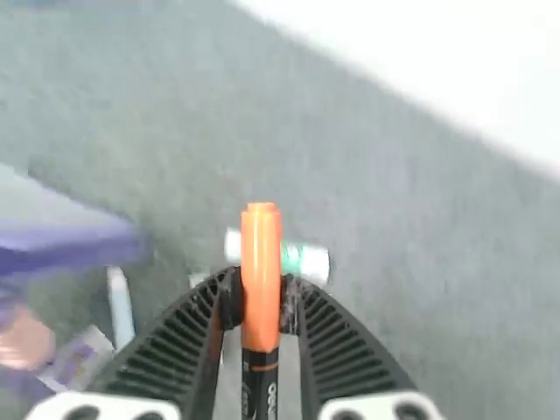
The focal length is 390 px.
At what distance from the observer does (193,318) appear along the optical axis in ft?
0.340

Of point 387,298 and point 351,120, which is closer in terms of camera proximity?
point 387,298

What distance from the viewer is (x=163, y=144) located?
1.202 ft

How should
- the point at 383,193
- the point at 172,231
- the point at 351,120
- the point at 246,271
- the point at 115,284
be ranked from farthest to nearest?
the point at 351,120 → the point at 383,193 → the point at 172,231 → the point at 115,284 → the point at 246,271

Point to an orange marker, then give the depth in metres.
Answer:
(260, 271), 0.120 metres

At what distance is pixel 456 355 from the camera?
12.25 inches

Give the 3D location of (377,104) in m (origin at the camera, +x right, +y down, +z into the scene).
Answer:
(0.100, -0.119, 0.443)

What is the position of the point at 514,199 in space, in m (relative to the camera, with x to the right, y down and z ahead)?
(0.231, -0.012, 0.406)

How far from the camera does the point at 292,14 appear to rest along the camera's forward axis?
0.448 m

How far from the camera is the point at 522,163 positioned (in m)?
0.435

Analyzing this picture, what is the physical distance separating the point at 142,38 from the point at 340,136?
9.48 inches

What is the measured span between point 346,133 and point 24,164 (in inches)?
11.68

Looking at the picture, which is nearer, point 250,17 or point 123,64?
point 123,64

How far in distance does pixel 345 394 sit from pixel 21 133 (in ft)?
1.237

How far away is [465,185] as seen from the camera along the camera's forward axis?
0.404m

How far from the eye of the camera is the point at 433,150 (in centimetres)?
42.2

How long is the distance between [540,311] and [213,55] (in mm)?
408

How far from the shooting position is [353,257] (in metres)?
0.341
